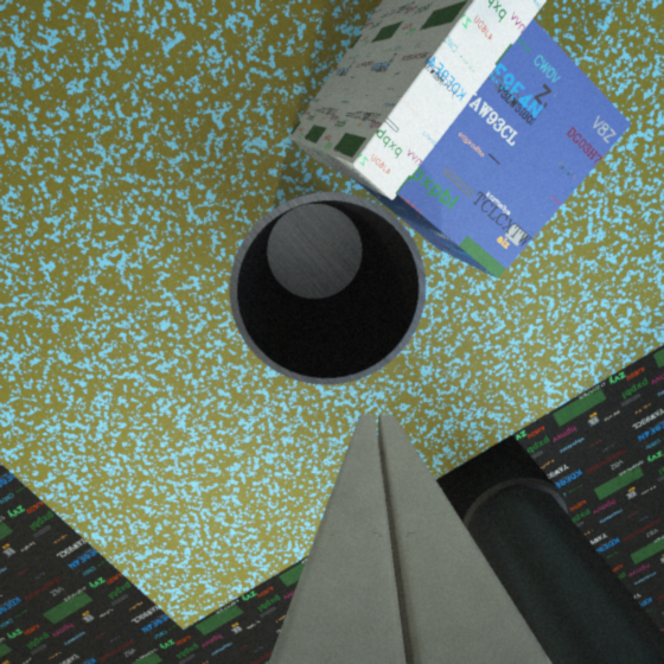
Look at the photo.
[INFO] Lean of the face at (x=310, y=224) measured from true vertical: 90 degrees
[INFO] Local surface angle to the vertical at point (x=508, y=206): 90 degrees
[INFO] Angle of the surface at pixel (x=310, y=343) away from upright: 4 degrees
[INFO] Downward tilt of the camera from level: 71 degrees
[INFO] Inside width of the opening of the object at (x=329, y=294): 78 mm
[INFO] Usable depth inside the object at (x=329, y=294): 116 mm
